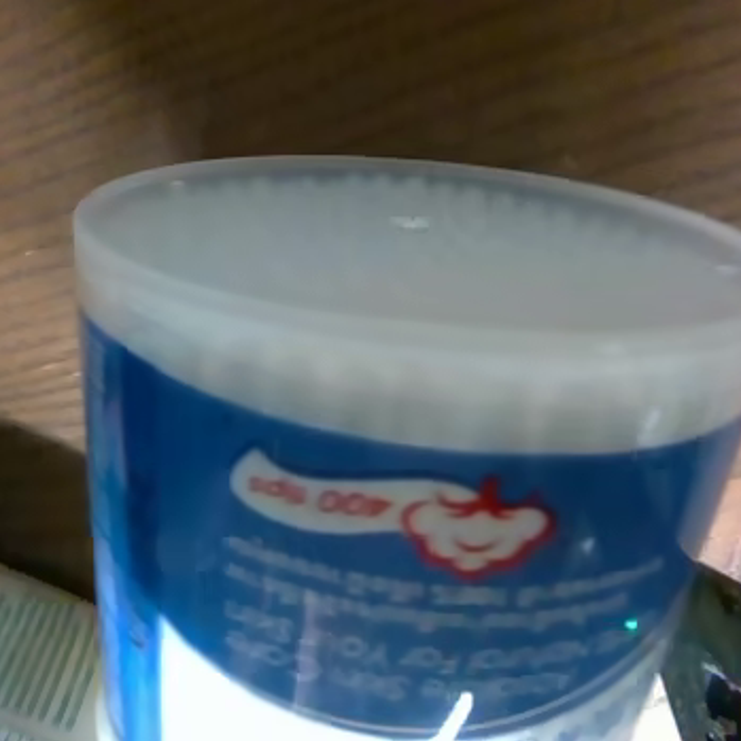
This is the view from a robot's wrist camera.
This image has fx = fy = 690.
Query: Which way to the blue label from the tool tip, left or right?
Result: right
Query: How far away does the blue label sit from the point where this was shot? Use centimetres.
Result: 7.1
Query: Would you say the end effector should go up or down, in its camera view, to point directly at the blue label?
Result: up
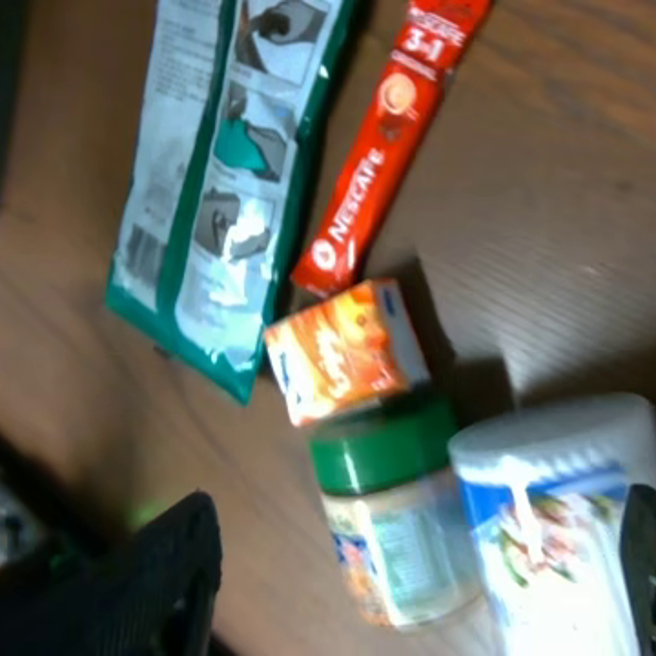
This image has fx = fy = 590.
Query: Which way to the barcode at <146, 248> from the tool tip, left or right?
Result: left
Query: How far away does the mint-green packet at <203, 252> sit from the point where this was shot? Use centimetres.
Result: 31.3
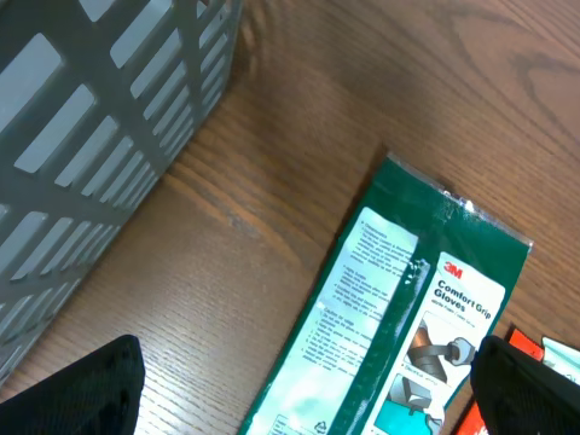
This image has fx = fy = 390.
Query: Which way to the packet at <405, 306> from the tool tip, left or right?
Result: right
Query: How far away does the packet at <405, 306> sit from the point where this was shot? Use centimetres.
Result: 28.3
